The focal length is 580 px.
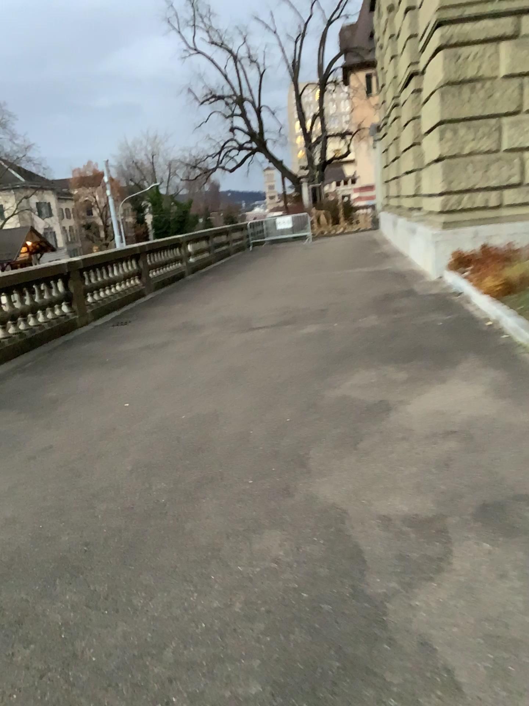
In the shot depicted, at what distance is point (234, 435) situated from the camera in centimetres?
378

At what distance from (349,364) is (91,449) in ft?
7.18

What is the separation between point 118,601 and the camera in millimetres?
2287

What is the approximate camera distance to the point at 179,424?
161 inches

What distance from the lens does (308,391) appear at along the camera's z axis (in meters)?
4.40

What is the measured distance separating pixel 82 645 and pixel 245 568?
67 cm

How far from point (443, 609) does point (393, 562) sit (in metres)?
0.30

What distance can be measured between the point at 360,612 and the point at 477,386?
91.7 inches

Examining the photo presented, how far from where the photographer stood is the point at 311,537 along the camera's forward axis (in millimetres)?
2541

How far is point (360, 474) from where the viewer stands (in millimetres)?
3047

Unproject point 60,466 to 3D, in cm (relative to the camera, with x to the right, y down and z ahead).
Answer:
(-128, 77, 369)

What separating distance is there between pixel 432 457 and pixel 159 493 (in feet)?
4.82

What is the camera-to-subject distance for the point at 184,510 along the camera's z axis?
291 cm

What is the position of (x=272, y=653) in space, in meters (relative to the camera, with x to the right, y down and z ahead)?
(0.03, 1.03, 1.94)

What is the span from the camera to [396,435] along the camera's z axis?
3.44 m

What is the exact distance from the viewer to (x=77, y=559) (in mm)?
2605

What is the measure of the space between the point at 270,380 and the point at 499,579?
2.84 metres

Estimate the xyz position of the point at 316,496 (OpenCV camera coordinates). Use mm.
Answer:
(265, 748, 2885)

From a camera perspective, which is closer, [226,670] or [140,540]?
[226,670]
